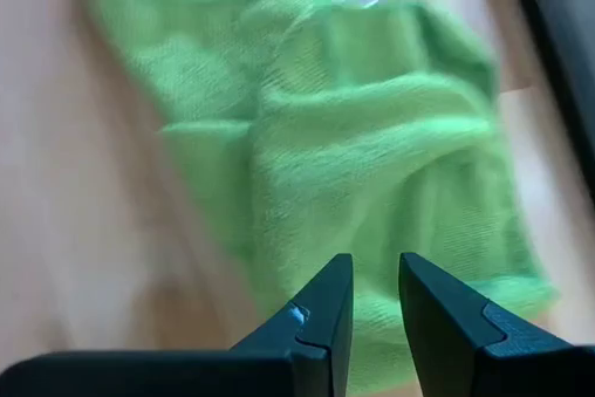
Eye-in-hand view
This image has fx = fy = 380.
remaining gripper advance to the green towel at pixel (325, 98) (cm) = 6.3
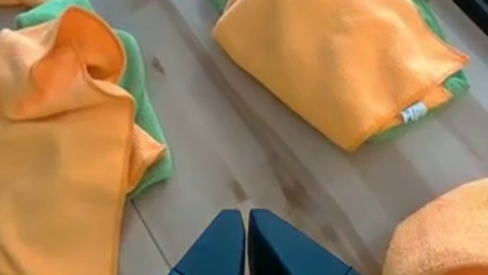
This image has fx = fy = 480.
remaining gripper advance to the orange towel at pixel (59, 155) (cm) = 26.0
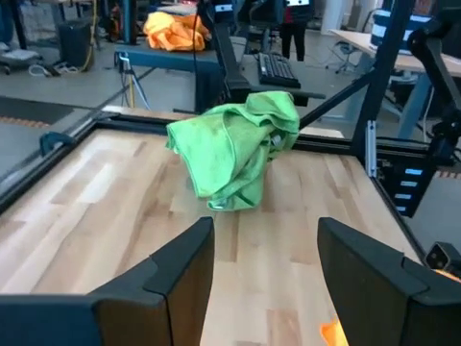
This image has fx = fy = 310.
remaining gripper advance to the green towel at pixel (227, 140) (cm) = 44.2
